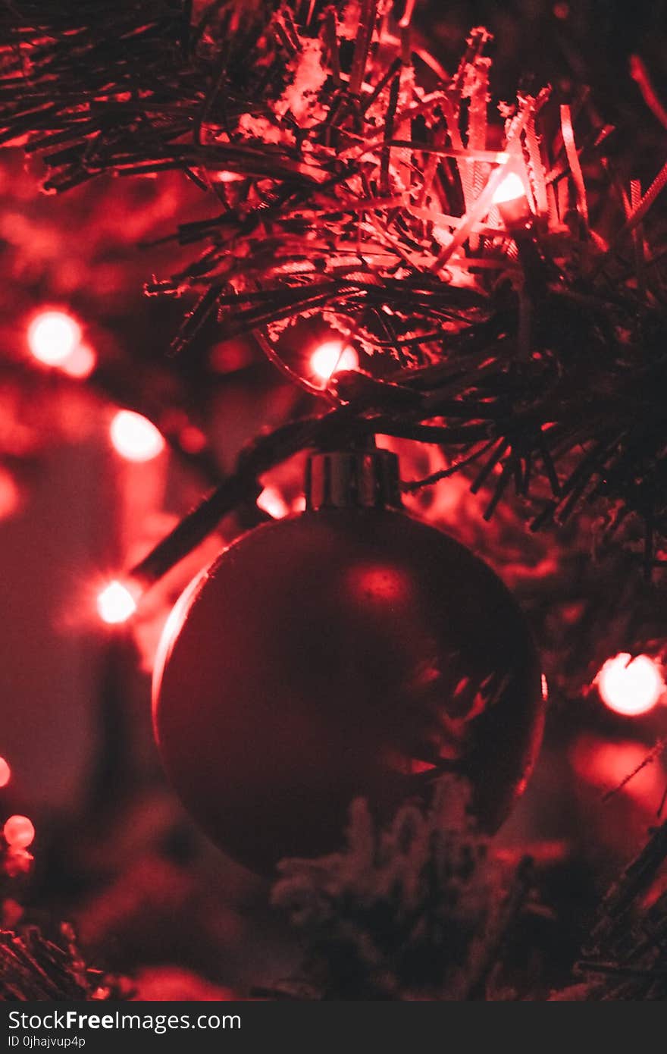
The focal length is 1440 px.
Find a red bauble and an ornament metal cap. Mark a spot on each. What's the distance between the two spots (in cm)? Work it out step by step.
Red bauble: at (340, 681), depth ≈ 21.0 cm
Ornament metal cap: at (353, 480), depth ≈ 22.9 cm
Gap in the image plane ≈ 3.0 cm
Depth gap = 22.9 - 21.0 = 1.9 cm
Total distance = √(gap in the image plane² + depth gap²) = √(3.0² + 1.9²) = 3.6 cm
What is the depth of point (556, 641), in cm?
30.1
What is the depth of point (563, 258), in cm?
20.8
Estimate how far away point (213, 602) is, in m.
0.218
